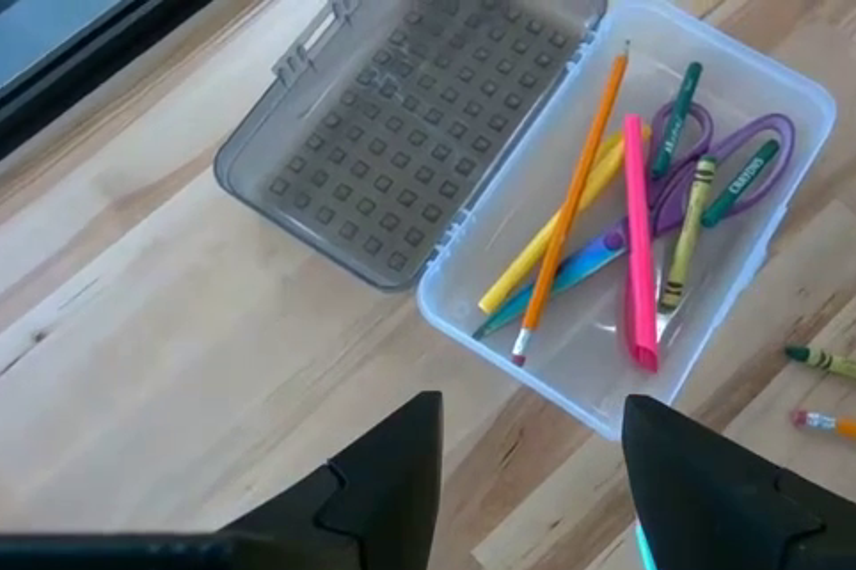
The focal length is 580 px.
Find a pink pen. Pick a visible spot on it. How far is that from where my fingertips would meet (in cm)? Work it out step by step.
Where the fingertips would meet: pixel (544, 425), depth ≈ 11.0 cm
Pink pen: pixel (642, 290), depth ≈ 29.8 cm
Ahead = object depth - fingertip depth = 29.8 - 11.0 = 18.8 cm
Right of the fingertips ≈ 6.8 cm
Down from the fingertips ≈ -3.7 cm
Distance = sqrt(ahead^2 + right^2 + down^2) = sqrt(18.8^2 + 6.8^2 + (-3.7)^2) = 20.3 cm
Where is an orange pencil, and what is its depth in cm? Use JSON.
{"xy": [583, 169], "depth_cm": 31.0}
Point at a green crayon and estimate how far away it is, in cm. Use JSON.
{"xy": [768, 150], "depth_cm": 31.6}
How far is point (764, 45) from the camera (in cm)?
34.7
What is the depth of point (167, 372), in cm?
31.5
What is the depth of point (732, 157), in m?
0.325
